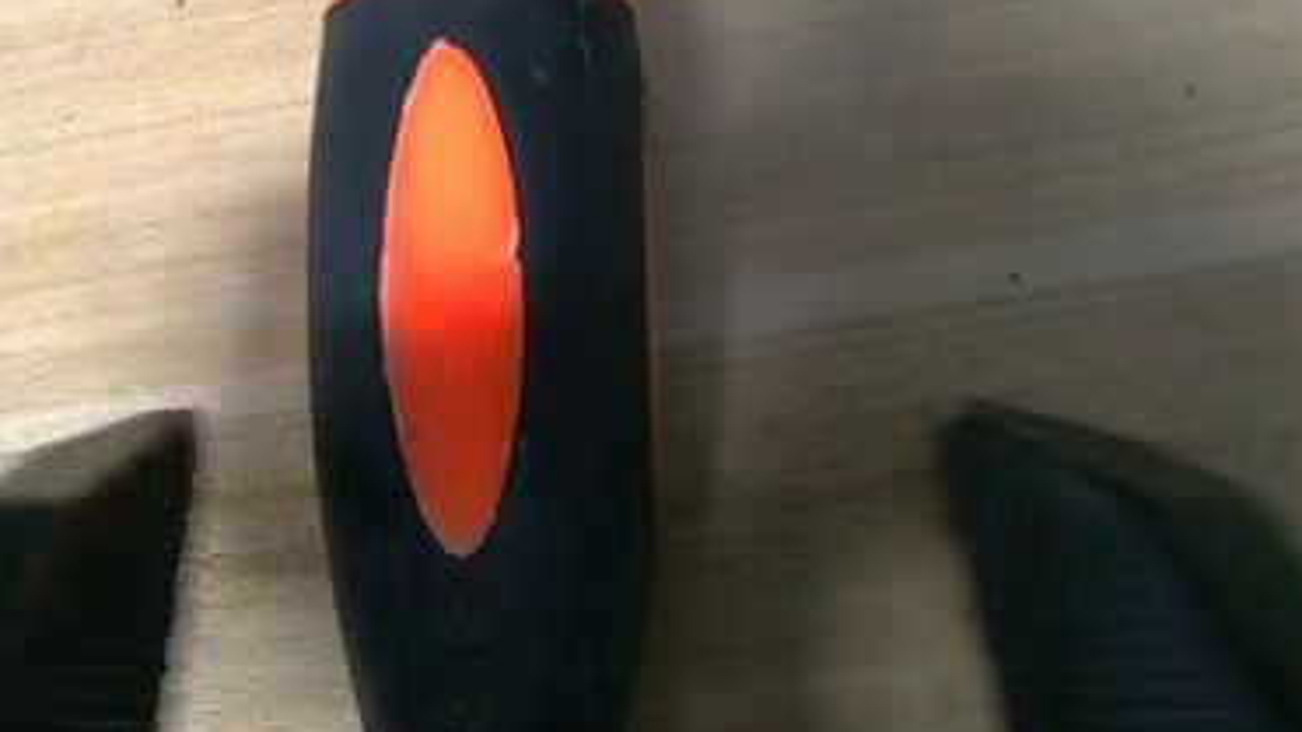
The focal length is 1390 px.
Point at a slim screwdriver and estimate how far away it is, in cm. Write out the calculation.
Position in the image: (484, 541)
Opposite edges: (323, 520), (651, 510)
Span in the image = √((651 - 323)² + (520 - 510)²) = 328 px
Real span ≈ 2.3 cm
Depth = focal length × real span / span in the image = 1390 × 2.3 / 328 = 9.7 cm
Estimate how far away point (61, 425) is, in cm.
12.4
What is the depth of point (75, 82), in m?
0.130
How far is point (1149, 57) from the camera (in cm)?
11.2
